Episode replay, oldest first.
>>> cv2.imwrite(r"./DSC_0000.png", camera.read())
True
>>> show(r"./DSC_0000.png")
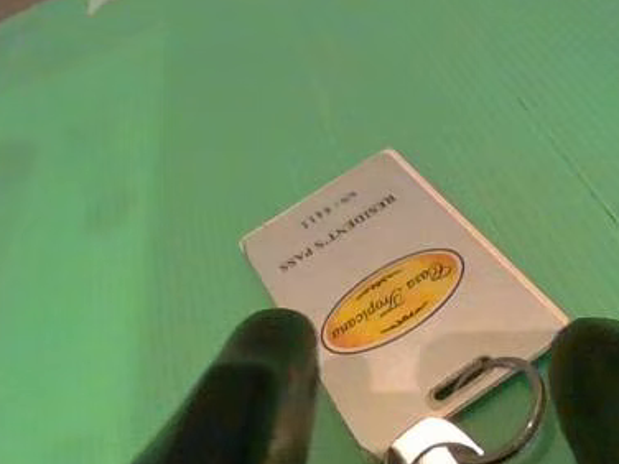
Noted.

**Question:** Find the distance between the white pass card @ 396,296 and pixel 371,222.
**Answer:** ~3.3 cm

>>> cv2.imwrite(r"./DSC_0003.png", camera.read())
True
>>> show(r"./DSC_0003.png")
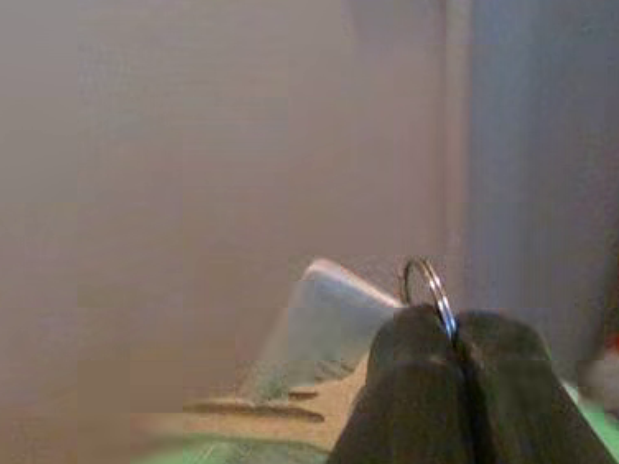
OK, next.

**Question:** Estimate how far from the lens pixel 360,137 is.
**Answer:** ~84.6 cm

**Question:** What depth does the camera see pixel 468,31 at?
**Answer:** ~84.0 cm

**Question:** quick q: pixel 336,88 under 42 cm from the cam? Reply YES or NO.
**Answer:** NO

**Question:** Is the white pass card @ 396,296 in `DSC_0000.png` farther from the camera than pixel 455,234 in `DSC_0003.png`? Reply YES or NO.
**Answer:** NO

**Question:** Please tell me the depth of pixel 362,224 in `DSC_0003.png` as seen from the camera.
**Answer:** ~88.2 cm

